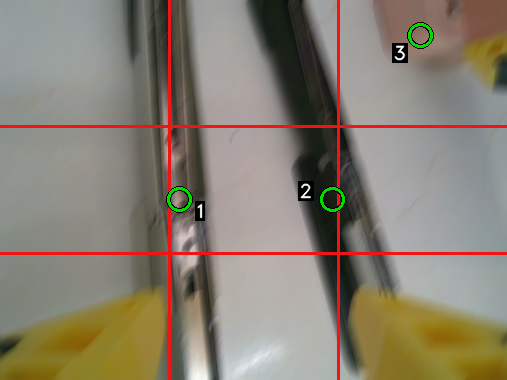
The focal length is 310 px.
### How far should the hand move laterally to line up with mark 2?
right: 46mm

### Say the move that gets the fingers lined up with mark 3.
right: 133mm, then up: 77mm

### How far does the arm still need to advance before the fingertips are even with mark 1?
49mm

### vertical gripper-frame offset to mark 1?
up: 10mm

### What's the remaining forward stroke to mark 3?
215mm

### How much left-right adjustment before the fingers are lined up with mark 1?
left: 34mm

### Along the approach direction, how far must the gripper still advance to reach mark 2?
101mm

